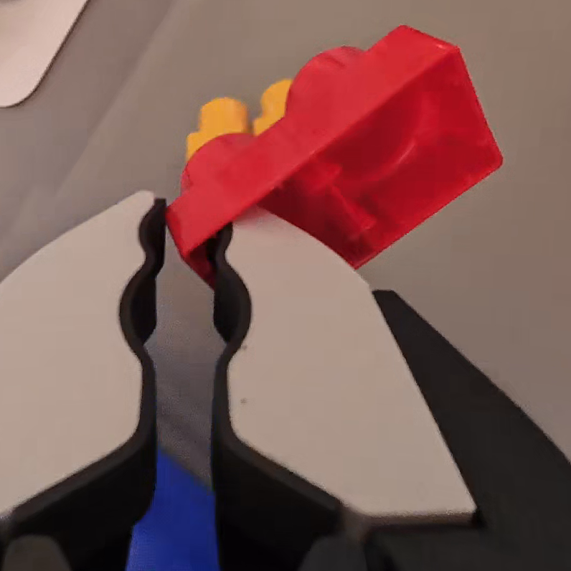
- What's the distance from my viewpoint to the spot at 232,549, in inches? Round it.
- approx. 10 in
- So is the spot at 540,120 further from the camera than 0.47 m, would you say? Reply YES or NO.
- NO
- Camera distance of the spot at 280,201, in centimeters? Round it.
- approx. 13 cm
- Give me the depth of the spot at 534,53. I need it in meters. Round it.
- approx. 0.29 m
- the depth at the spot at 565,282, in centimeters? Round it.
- approx. 27 cm
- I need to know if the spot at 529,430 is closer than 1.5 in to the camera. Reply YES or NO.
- NO
